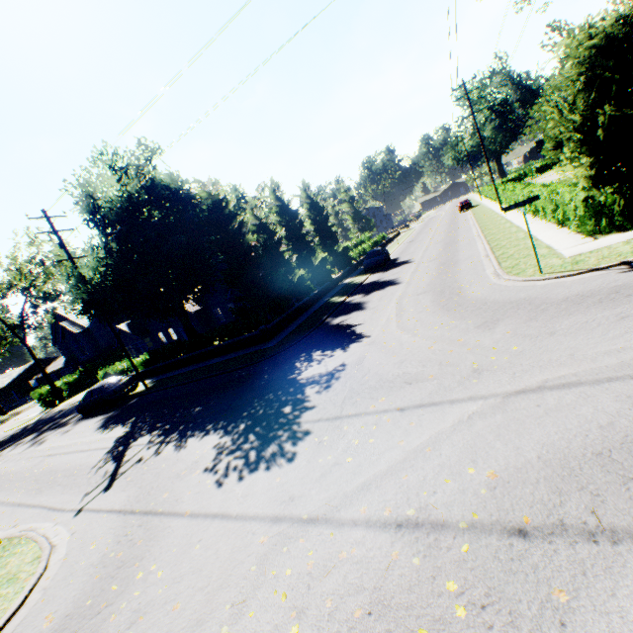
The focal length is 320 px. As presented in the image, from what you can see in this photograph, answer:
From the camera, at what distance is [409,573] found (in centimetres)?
362

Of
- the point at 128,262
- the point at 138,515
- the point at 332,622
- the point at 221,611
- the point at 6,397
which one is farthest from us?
the point at 6,397

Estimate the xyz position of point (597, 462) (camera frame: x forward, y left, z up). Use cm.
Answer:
(390, -347, -180)

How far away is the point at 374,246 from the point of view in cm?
4597

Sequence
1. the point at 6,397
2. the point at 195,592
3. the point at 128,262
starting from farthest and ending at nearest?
the point at 6,397, the point at 128,262, the point at 195,592

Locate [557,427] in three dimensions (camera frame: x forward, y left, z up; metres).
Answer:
(4.63, -3.52, -1.63)

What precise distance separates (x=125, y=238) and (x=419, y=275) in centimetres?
1776

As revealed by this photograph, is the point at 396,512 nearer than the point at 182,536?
Yes

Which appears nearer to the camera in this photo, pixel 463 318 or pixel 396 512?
pixel 396 512

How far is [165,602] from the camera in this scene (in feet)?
15.2

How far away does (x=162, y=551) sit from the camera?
18.6 ft

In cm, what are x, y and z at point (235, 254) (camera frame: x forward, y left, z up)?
(2134, 544, 417)

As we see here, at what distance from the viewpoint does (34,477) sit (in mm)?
13172

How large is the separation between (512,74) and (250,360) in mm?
80349

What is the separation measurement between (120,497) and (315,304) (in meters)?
18.0

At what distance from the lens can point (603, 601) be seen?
2.75m

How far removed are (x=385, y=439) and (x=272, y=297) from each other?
1681 centimetres

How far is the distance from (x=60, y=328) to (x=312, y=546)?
51.8 m

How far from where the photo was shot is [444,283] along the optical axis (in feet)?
48.5

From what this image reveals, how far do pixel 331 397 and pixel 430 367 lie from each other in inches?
107

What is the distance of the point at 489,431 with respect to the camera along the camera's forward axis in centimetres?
511

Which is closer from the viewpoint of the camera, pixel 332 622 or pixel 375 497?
pixel 332 622

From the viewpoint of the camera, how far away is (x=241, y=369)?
1557 cm
